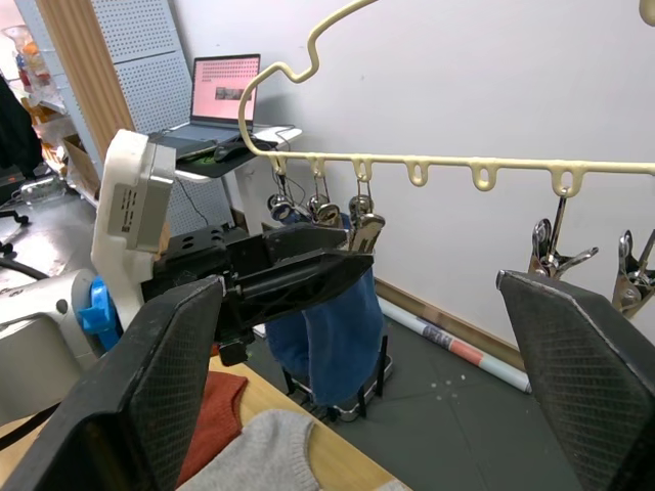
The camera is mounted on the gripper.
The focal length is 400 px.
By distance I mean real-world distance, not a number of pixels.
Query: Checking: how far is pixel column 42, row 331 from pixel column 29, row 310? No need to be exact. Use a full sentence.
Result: Going straight from pixel column 42, row 331 to pixel column 29, row 310 covers 1 cm.
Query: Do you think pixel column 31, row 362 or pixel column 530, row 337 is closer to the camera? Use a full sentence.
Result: Between pixel column 530, row 337 and pixel column 31, row 362, the nearer to the camera turns out to be pixel column 530, row 337.
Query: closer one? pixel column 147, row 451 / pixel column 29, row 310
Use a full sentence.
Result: Measured from the camera, the closer of pixel column 147, row 451 and pixel column 29, row 310 is pixel column 147, row 451.
